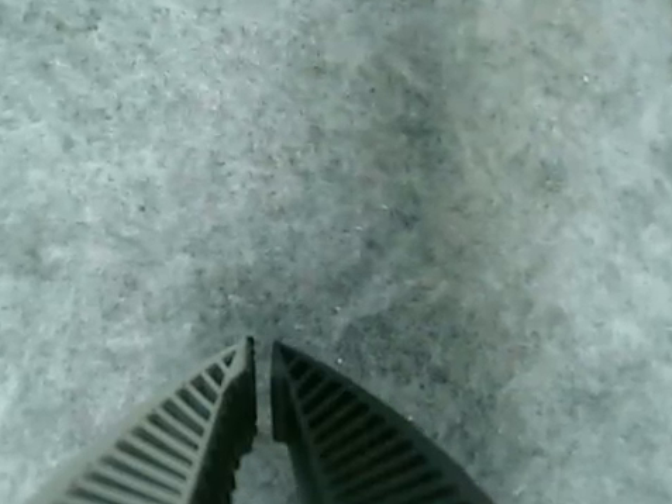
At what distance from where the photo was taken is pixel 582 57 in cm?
18.1

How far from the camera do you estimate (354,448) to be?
0.100 meters

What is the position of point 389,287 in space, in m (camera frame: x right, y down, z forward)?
(0.013, 0.009, 0.164)

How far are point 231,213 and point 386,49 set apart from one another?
2.35 inches

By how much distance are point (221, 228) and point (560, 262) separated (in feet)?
0.300

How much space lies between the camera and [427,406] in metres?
0.167

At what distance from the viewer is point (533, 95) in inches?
7.00

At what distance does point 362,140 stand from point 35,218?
0.082 metres

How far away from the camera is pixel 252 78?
15.9 cm

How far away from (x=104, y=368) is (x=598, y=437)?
12.9 centimetres

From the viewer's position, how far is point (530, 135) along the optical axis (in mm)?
177

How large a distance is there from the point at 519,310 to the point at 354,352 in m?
0.047

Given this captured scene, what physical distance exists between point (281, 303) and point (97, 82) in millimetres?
70

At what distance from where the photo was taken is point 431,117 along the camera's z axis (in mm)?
171

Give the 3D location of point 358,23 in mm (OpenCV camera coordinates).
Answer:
(6, -60, 167)

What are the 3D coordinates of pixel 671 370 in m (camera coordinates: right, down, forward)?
(0.092, 0.033, 0.184)

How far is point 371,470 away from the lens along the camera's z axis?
95 millimetres

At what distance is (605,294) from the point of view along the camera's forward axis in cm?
18.0
